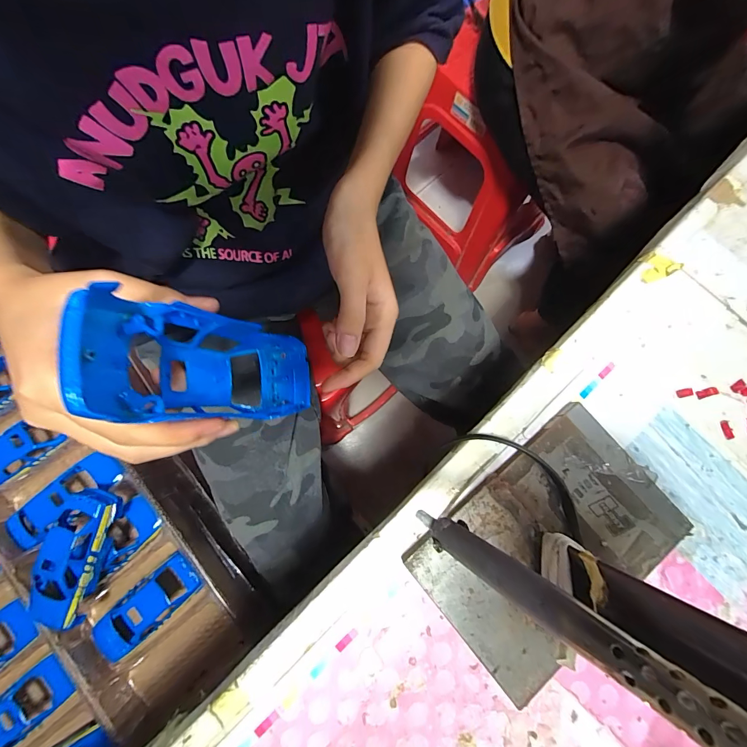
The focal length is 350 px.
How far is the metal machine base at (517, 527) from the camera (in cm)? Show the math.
Opposite edges: (462, 638), (641, 467)
True size: about 14.9 cm
Size in the image = sqrt((641 - 462)^2 + (638 - 467)^2) = 248 px
Distance = focal length * true size / size in the image = 350 * 14.9 / 248 = 21.0 cm
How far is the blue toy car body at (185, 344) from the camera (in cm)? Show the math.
Opposite edges: (58, 353), (306, 353)
True size: about 13.3 cm
Size in the image = 306 - 58 = 248 px
Distance = focal length * true size / size in the image = 350 * 13.3 / 248 = 18.8 cm
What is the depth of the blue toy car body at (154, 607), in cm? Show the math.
Opposite edges: (98, 651), (192, 565)
True size: about 13.9 cm
Size in the image = sqrt((192 - 98)^2 + (651 - 565)^2) = 127 px
Distance = focal length * true size / size in the image = 350 * 13.9 / 127 = 38.3 cm
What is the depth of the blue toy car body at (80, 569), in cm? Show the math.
Opposite edges: (102, 489), (42, 625)
True size: about 15.1 cm
Size in the image = sqrt((102 - 42)^2 + (625 - 489)^2) = 149 px
Distance = focal length * true size / size in the image = 350 * 15.1 / 149 = 35.5 cm
